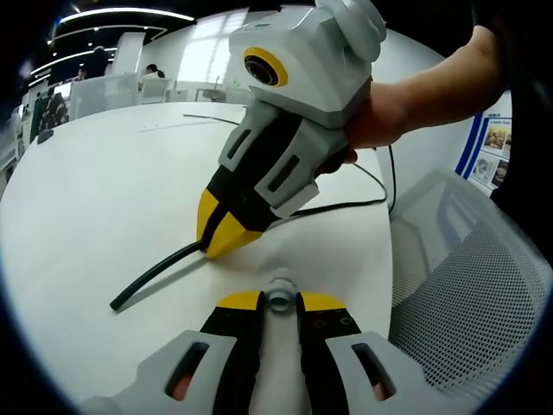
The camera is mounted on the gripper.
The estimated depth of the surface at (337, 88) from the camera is 71 millimeters.
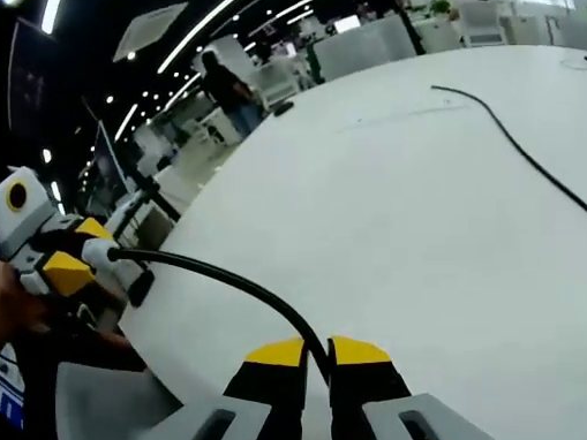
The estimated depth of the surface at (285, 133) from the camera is 712 millimeters.
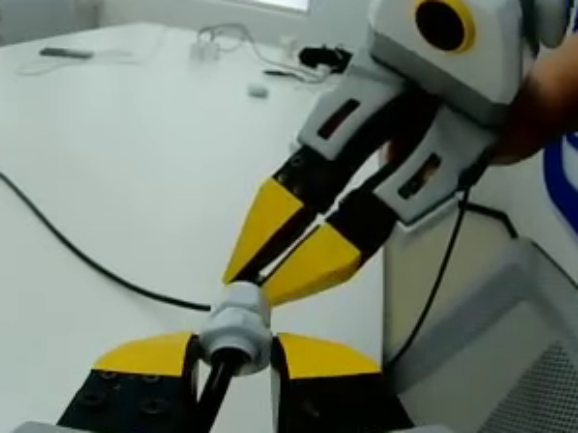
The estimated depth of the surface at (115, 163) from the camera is 567 millimeters.
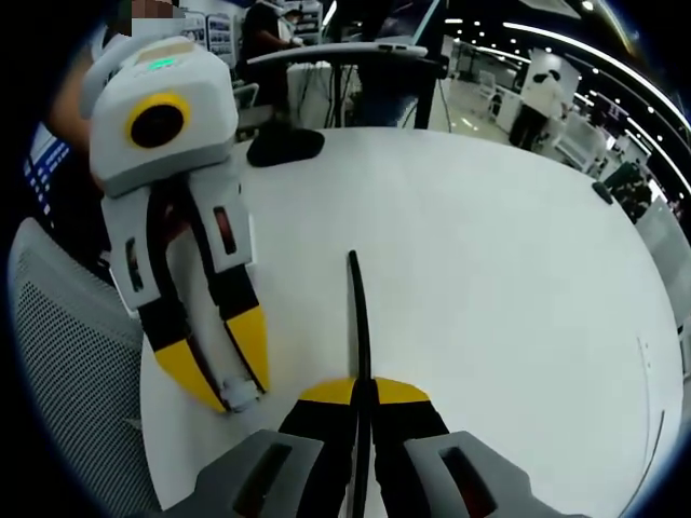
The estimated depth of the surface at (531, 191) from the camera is 258 millimeters.
